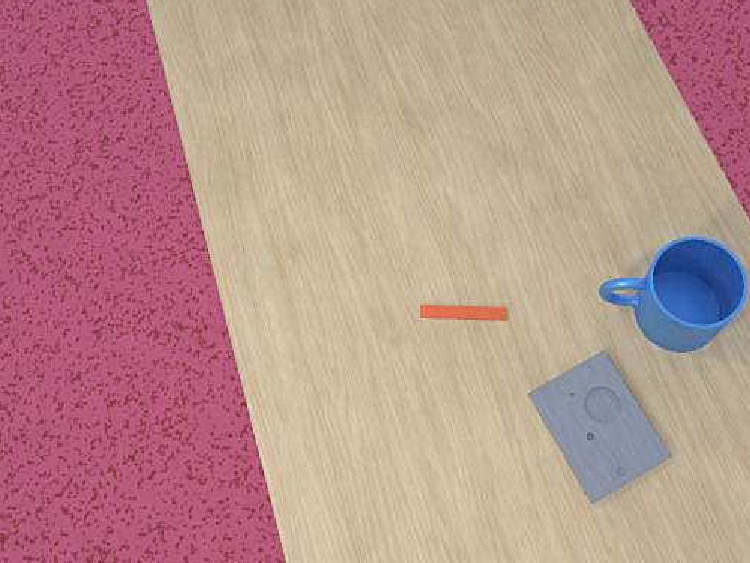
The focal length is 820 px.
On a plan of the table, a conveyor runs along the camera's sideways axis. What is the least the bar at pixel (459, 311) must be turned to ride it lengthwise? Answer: 5°
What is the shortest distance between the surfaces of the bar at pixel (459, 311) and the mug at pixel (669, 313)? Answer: 0.088 m
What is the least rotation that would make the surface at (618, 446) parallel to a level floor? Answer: 0°
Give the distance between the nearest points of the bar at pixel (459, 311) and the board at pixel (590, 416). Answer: 0.068 m
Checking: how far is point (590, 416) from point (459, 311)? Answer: 0.150 m
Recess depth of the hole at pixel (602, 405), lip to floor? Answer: 0.008 m
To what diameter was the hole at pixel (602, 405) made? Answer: 0.032 m
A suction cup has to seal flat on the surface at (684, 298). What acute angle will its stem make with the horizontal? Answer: 90°
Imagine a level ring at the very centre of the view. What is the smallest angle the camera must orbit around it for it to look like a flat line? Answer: 71°
